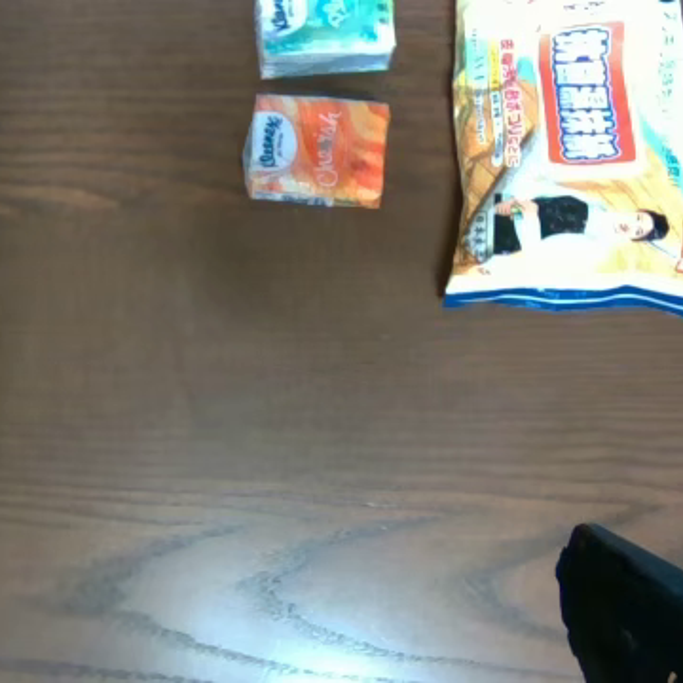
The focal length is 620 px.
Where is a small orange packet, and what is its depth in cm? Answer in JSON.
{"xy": [317, 135], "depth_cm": 32.8}
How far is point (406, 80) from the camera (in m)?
0.357
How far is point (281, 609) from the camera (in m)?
0.327
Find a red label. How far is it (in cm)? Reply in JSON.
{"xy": [590, 141], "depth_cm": 31.0}
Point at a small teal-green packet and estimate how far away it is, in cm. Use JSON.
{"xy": [321, 36], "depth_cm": 33.3}
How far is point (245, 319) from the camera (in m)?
0.346
